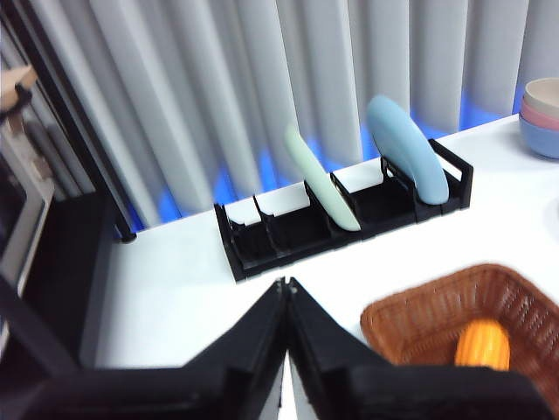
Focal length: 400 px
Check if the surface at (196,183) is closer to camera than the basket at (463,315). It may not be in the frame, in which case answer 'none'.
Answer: no
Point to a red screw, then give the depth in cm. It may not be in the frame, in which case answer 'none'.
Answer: none
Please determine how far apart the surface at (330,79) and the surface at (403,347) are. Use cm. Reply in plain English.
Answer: From the surface at (330,79) to the surface at (403,347) it is 49.5 centimeters.
